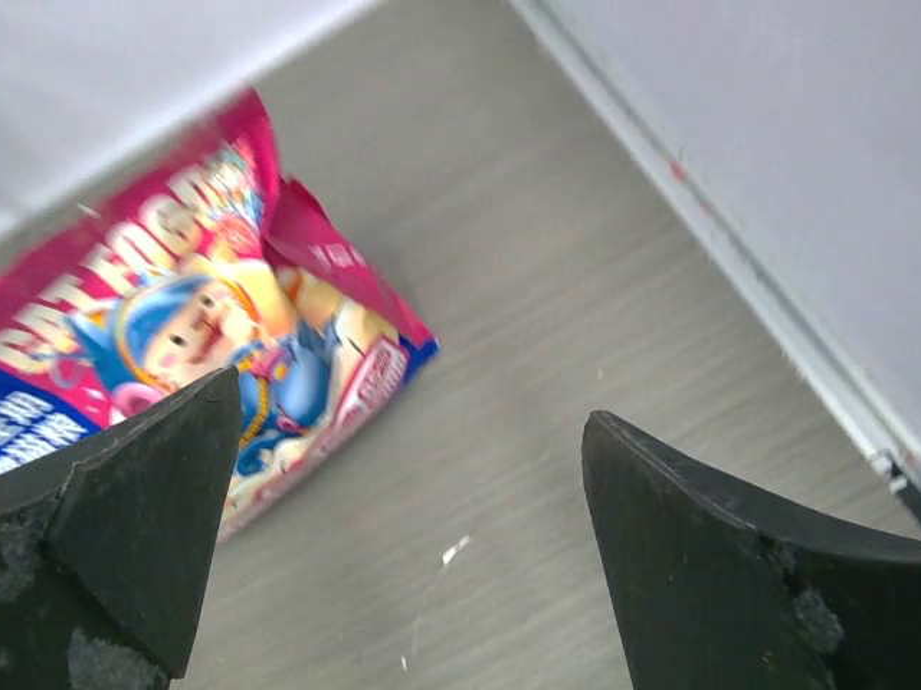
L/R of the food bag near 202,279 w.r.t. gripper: left
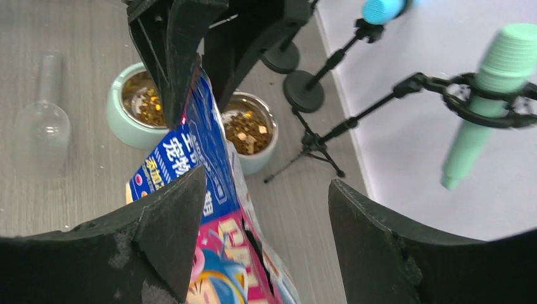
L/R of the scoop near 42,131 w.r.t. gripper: left
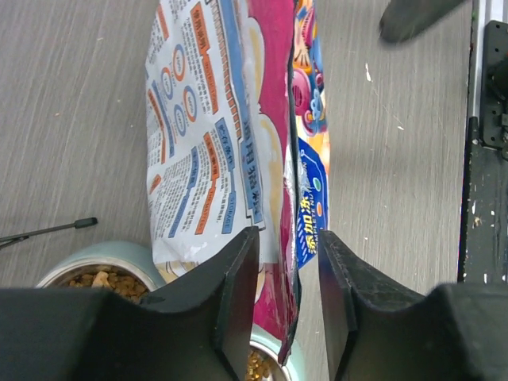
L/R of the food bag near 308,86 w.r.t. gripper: right
